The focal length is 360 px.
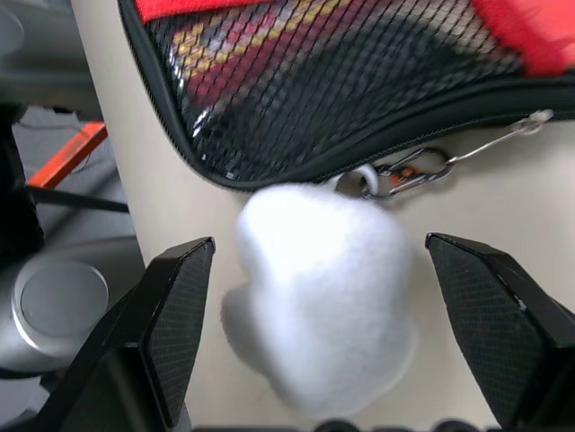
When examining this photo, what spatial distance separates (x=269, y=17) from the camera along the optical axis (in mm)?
114

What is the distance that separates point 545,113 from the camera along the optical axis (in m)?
0.11

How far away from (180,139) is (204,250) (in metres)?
0.04

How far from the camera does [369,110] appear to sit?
0.11m

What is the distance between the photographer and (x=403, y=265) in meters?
0.10

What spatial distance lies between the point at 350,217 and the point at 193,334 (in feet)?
0.16

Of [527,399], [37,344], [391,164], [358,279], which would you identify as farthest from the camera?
[37,344]

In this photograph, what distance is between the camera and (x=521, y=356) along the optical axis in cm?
6.5

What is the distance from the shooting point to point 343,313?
0.09 metres

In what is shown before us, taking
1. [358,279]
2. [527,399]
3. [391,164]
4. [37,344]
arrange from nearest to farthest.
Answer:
[527,399] < [358,279] < [391,164] < [37,344]

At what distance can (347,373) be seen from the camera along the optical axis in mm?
91

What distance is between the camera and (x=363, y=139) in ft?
0.35

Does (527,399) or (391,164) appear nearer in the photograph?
(527,399)

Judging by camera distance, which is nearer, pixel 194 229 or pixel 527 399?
pixel 527 399

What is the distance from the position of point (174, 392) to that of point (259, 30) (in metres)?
0.11

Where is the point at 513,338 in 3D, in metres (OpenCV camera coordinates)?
(0.044, 0.023, 0.067)

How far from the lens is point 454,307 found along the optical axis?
90 millimetres

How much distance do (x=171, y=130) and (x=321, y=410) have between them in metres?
0.10

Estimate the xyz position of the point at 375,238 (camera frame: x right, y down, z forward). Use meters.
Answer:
(0.023, 0.006, 0.090)

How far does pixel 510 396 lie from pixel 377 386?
1.30 inches

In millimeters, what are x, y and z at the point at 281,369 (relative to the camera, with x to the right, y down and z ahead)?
(0, 40, 94)

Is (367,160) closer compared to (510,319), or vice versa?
(510,319)

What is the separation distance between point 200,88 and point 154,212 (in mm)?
50
